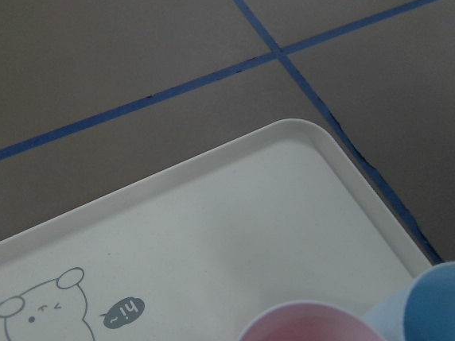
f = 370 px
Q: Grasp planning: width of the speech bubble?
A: about 0.6 inches
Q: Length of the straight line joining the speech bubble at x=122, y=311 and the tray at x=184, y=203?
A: about 3.5 inches
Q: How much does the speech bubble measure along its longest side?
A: about 1.1 inches
